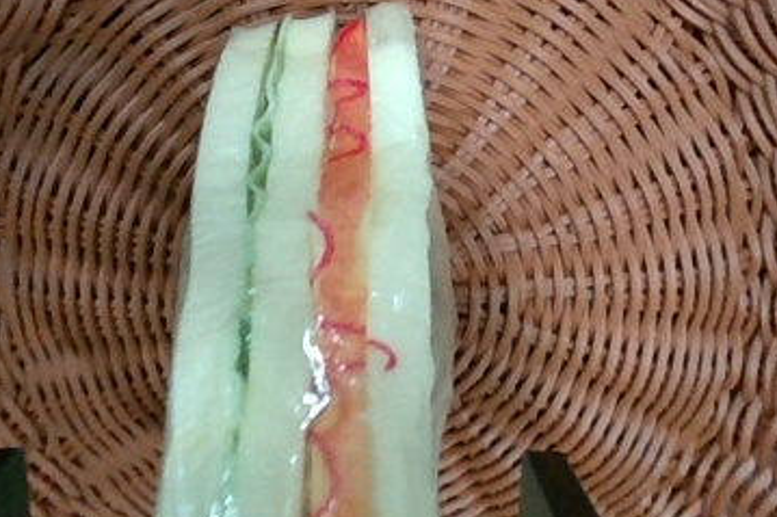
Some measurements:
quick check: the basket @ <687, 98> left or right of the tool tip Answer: right
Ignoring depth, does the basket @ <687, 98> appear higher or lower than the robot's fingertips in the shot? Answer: higher
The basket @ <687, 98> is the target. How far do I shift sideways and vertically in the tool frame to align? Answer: right: 4.1 in, up: 2.7 in
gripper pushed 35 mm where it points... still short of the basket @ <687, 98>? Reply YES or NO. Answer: YES
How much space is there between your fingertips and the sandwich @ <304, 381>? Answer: around 0.8 in
